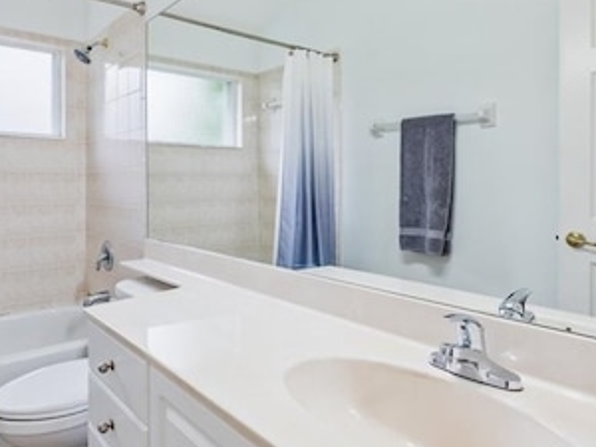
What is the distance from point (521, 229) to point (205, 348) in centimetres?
70

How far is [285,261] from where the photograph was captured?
1462mm

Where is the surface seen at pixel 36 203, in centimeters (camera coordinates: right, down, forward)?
(-147, -11, 225)

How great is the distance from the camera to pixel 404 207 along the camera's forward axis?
1.22 meters

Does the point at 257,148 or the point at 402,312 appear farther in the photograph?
the point at 257,148

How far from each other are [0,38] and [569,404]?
2648mm

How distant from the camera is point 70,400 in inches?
58.7

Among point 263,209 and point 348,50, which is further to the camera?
point 263,209

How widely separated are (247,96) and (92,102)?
4.21ft

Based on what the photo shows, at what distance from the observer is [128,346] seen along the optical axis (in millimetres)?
1011

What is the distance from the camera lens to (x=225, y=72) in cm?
166

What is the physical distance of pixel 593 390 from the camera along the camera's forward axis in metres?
0.91

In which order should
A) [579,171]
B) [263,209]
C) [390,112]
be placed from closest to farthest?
[579,171] < [390,112] < [263,209]

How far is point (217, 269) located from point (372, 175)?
691mm

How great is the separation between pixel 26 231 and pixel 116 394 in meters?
1.58

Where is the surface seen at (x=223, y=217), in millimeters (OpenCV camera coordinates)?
(-307, -29, 1701)

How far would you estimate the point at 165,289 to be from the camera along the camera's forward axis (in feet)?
5.57

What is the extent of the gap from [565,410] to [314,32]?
107cm

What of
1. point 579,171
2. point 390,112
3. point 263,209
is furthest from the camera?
point 263,209

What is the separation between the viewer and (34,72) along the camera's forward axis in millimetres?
2235

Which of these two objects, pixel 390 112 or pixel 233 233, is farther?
pixel 233 233

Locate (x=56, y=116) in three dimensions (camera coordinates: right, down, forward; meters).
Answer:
(-1.41, -0.63, 2.33)

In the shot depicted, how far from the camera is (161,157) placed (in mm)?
1926
